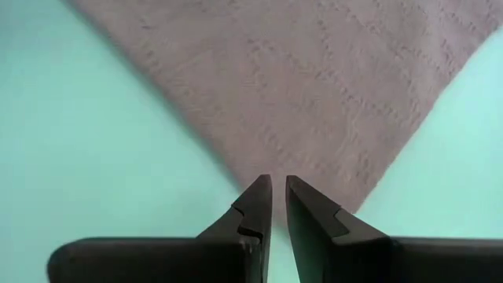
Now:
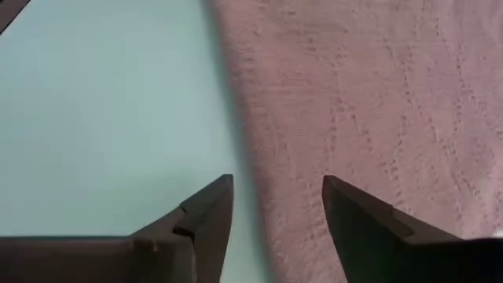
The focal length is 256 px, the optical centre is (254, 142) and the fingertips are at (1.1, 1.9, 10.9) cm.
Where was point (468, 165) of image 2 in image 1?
[401, 32]
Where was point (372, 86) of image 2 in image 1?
[276, 10]
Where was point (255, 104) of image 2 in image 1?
[174, 89]
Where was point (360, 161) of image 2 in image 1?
[296, 82]
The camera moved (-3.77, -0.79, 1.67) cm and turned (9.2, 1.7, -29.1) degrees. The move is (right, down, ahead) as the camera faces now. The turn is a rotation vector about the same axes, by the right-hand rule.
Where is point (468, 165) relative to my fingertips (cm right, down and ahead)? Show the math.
Match in image 1: (401, 32)
Lens distortion: small
With the camera's turn undone = (401, 32) rotated by (-9.2, -1.7, 29.1) degrees = (410, 155)
Disparity in x = 410 - 468 = -58 px
Pixels from centre = 410 - 254 = 156 px
Depth = (focal length · move right - pixels from centre · move ahead) / disparity = (256 · (-3.77) - 156 · 1.67) / (-58) = (-965.12 - 260.52) / (-58) = -1225.64 / (-58) = 21.1 cm
Right of the camera ≈ 17.8 cm
Down from the camera ≈ 1.9 cm
Offset = (right, down, depth) - fingertips = (17.8, 1.9, 21.1) - (1.1, 1.9, 10.9) = (16.7, 0.0, 10.2) cm
Would the fingertips close on that exact spot? no
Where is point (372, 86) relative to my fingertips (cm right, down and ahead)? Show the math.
Match in image 1: (276, 10)
Lens distortion: small
With the camera's turn undone = (276, 10) rotated by (-9.2, -1.7, 29.1) degrees = (315, 81)
Disparity in x = 315 - 372 = -57 px
Pixels from centre = 315 - 254 = 61 px
Depth = (focal length · move right - pixels from centre · move ahead) / disparity = (256 · (-3.77) - 61 · 1.67) / (-57) = (-965.12 - 101.87) / (-57) = -1066.99 / (-57) = 18.7 cm
Right of the camera = (x - centre x) · depth / focal length = (372 - 254) · 18.7 / 256 = 8.6 cm
Down from the camera = (y - centre y) · depth / focal length = (86 - 142) · 18.7 / 256 = -4.1 cm
Offset = (right, down, depth) - fingertips = (8.6, -4.1, 18.7) - (1.1, 1.9, 10.9) = (7.5, -6.0, 7.8) cm
Would the fingertips close on that exact spot? no
